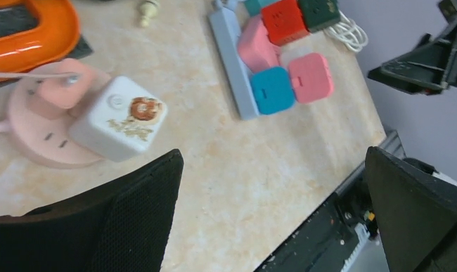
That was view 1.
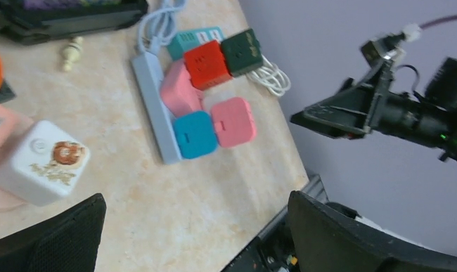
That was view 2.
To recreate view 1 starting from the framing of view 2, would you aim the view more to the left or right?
Left.
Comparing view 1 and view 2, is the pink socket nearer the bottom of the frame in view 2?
Yes.
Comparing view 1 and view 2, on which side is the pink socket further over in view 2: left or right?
Left.
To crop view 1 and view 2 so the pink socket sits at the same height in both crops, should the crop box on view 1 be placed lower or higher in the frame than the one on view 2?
Higher.
